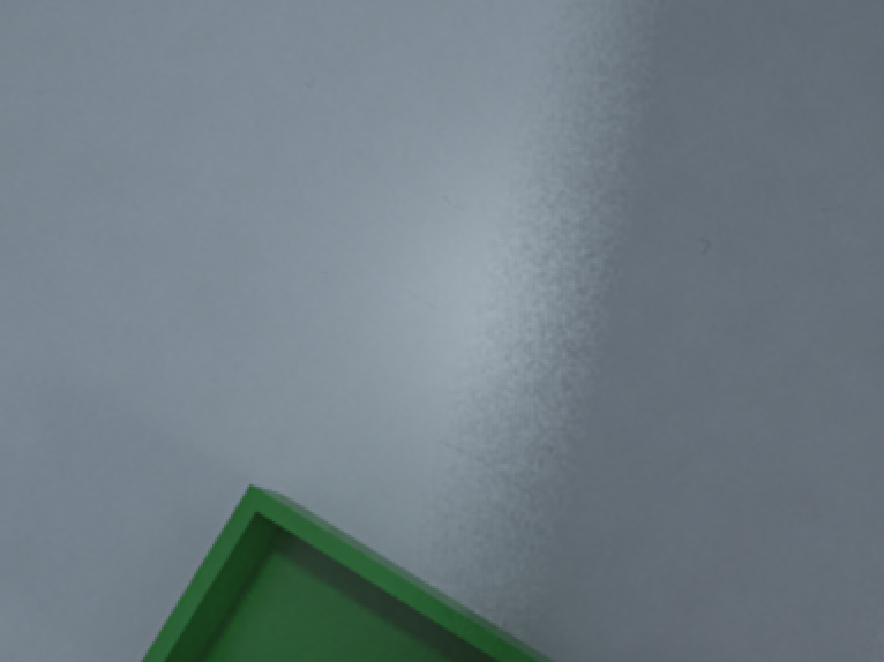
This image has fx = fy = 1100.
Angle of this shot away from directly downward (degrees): 12
